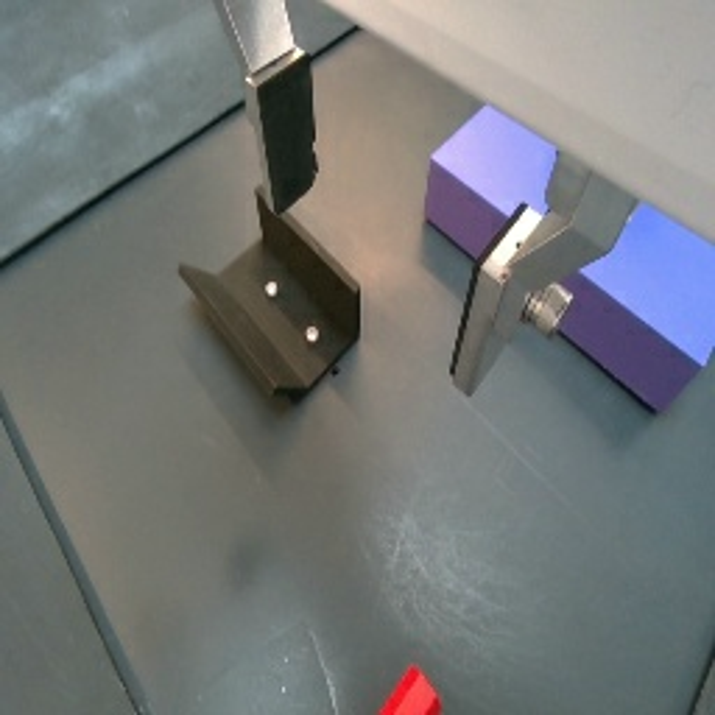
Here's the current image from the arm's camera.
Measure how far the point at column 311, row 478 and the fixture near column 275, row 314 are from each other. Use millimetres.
around 111 mm
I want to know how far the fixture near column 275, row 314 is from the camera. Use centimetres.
around 36.1 cm
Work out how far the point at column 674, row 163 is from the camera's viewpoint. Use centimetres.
around 5.5 cm
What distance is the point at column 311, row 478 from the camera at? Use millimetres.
around 308 mm
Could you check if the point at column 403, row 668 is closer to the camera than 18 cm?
no
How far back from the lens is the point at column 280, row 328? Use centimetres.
around 35.5 cm
